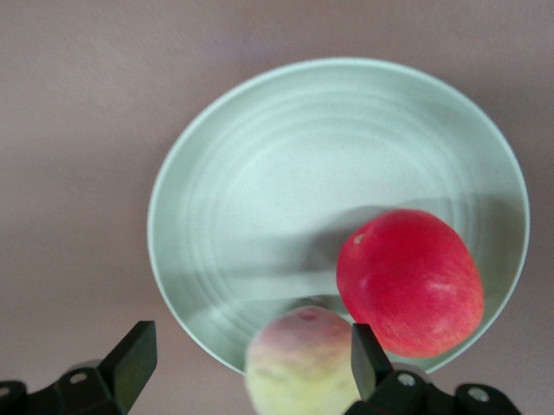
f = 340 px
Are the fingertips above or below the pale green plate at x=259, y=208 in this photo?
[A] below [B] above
A

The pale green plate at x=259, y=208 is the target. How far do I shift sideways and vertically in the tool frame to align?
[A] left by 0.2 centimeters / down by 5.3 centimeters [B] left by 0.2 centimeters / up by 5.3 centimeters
B

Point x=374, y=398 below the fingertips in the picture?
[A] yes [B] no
A

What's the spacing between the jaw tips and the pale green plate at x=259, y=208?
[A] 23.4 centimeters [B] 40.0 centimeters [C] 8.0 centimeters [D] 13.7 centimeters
C

